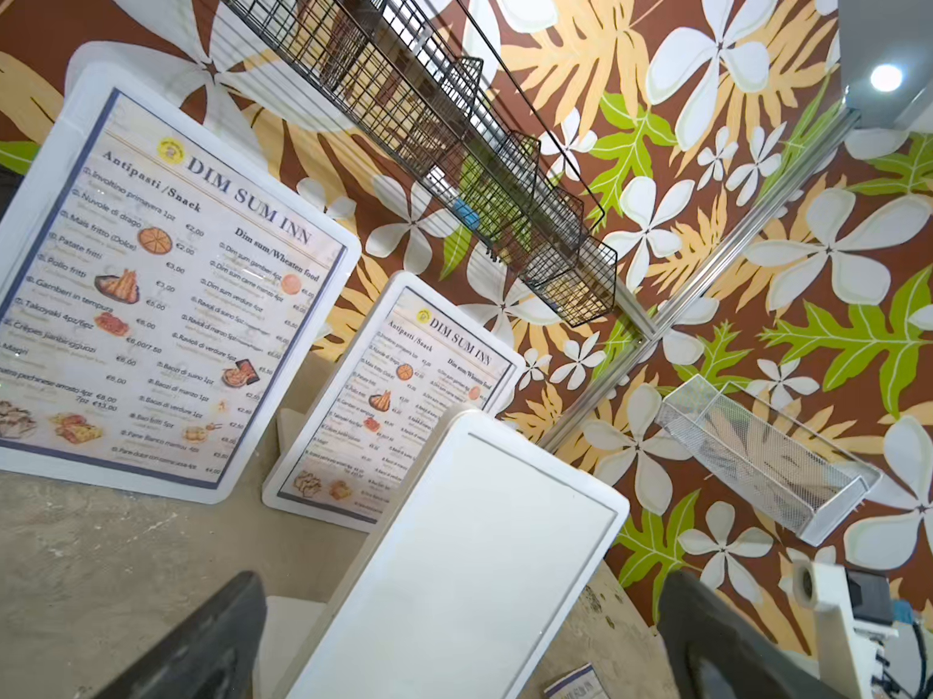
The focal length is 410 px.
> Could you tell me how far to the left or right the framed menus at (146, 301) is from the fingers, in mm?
197 millimetres to the left.
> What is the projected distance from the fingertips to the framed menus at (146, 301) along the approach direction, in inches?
6.9 inches.
